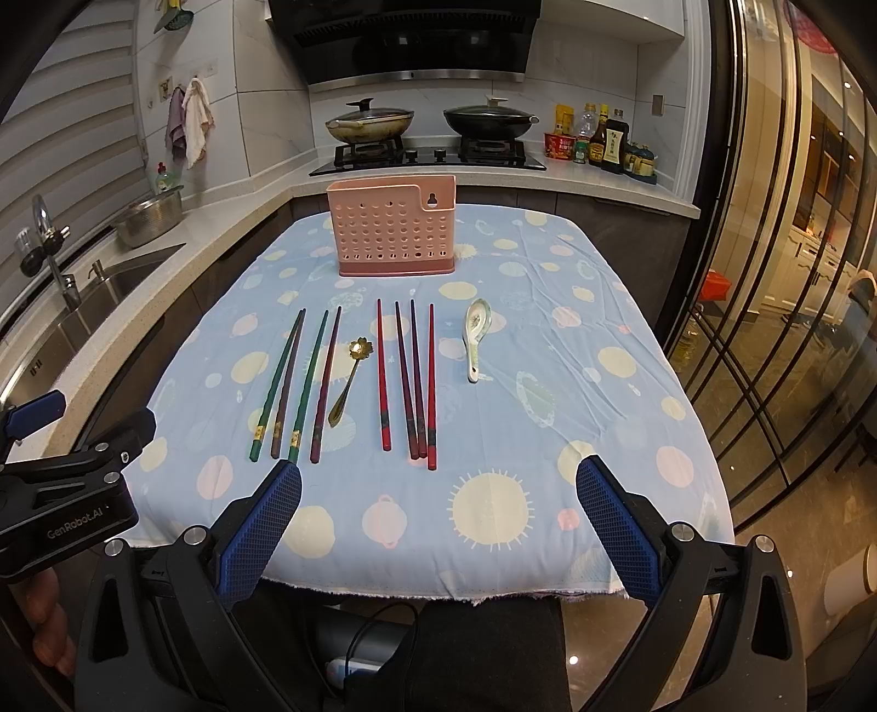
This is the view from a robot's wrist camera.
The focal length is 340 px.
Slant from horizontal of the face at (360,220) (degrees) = 88
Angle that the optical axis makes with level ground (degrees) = 43
